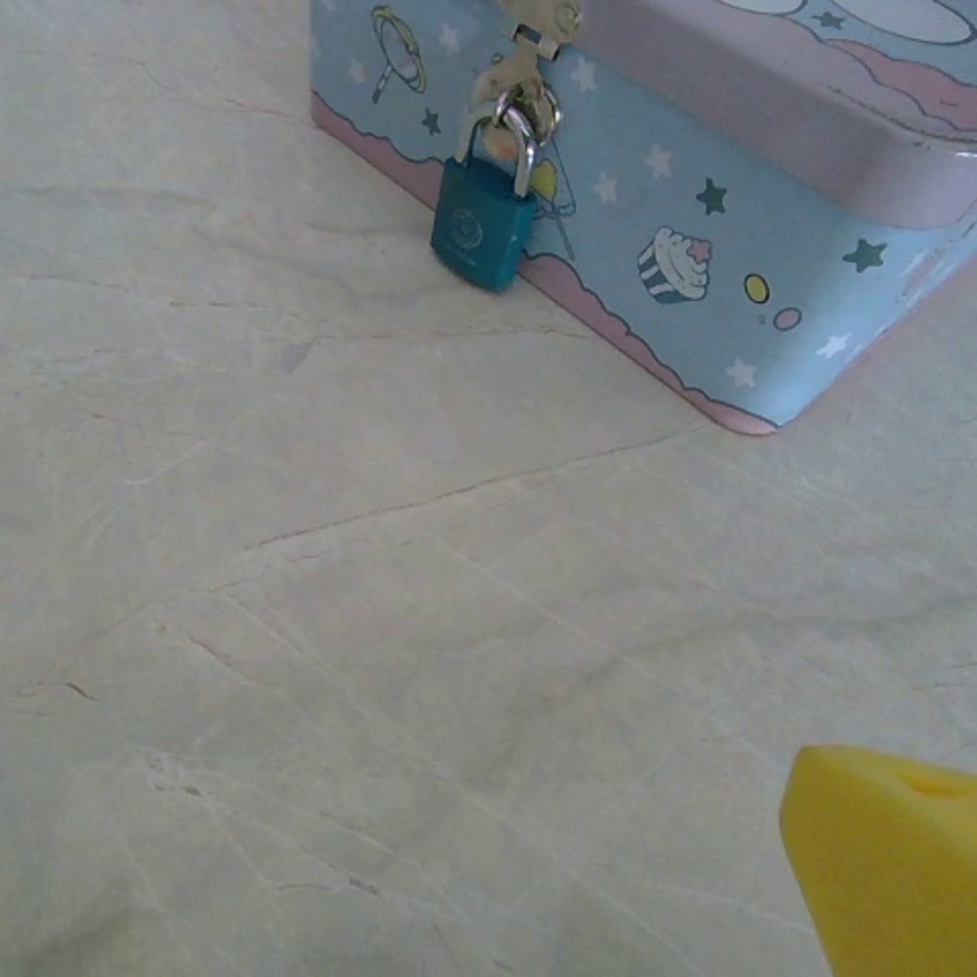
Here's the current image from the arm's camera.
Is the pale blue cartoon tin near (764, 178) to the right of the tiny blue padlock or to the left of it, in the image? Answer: Right
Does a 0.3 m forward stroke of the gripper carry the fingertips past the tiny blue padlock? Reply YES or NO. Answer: YES
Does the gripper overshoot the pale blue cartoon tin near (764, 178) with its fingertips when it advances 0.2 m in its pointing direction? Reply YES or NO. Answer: YES
